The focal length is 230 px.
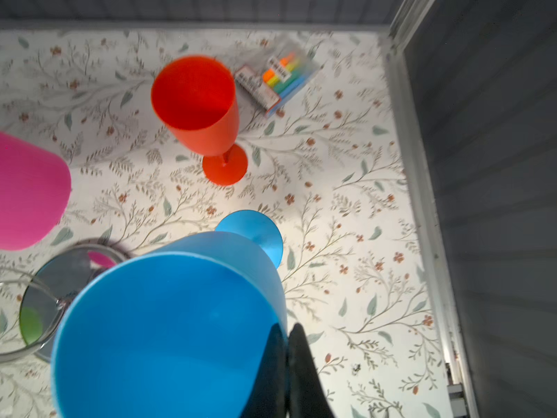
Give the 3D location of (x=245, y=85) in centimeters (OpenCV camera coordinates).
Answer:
(-5.8, -20.3, 41.1)

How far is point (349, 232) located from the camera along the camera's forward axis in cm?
38.0

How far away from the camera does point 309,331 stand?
1.141 ft

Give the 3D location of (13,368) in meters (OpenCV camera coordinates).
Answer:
(-0.351, 0.199, 0.330)

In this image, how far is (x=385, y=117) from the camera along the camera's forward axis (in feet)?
1.40

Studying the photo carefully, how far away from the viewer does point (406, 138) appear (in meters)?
0.45

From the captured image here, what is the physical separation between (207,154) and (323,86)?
27.7cm

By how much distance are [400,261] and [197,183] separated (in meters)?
0.35

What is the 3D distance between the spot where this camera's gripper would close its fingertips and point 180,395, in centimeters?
6.5

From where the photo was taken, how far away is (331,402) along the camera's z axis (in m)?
0.33

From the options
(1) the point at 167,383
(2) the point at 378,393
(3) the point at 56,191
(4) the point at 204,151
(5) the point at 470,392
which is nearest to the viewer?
(1) the point at 167,383

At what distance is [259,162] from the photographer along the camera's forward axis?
0.40 meters

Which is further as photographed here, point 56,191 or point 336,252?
point 336,252

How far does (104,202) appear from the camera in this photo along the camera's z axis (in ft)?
1.24

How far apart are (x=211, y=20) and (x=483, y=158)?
54.7cm

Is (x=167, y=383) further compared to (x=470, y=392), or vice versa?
(x=470, y=392)

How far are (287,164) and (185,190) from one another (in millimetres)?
172

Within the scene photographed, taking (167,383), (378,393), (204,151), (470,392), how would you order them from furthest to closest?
1. (470,392)
2. (378,393)
3. (204,151)
4. (167,383)

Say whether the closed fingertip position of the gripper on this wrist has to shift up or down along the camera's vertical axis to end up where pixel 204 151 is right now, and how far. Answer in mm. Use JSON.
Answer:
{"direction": "up", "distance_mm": 111}

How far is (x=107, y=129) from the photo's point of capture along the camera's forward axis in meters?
0.40

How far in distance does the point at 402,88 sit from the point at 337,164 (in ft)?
0.79

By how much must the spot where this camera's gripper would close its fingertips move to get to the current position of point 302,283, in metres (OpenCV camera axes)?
(0.035, 0.058, 0.266)

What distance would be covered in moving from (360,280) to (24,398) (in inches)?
18.70

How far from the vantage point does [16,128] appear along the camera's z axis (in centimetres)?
39.6

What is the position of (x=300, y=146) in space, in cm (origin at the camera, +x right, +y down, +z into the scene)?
(4.0, -10.3, 40.9)

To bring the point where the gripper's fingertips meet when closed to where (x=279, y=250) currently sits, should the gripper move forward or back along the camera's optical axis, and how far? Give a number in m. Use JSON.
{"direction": "forward", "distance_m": 0.154}

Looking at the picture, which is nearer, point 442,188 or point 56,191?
point 56,191
